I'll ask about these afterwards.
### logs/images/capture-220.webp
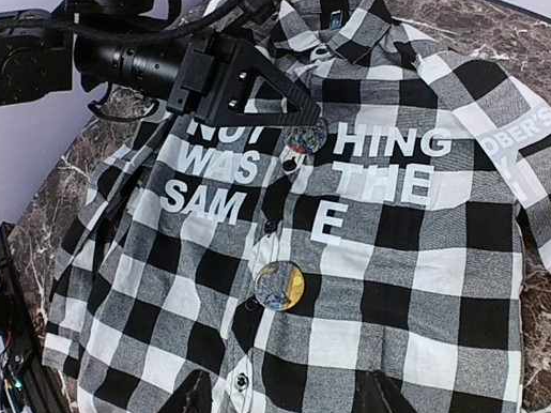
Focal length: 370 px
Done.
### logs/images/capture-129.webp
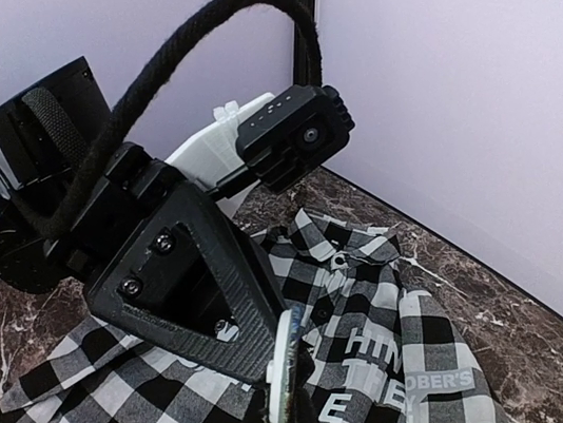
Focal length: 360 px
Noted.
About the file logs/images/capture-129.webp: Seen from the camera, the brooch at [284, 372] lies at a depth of 77 millimetres.
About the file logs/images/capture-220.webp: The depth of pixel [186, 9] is 614 millimetres.
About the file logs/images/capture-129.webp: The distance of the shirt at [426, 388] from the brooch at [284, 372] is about 326 millimetres.
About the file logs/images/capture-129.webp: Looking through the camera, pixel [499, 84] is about 433 millimetres away.
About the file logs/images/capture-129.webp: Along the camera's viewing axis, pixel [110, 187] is 134 millimetres out.
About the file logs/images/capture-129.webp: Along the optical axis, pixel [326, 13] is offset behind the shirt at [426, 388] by 311 millimetres.
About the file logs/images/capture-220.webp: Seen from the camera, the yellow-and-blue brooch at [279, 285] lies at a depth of 306 millimetres.
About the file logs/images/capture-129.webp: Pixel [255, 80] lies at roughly 696 millimetres from the camera.
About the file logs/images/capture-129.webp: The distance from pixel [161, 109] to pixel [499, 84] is 547 millimetres.
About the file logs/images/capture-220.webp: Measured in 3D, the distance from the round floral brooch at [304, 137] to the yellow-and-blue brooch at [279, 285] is 145 millimetres.
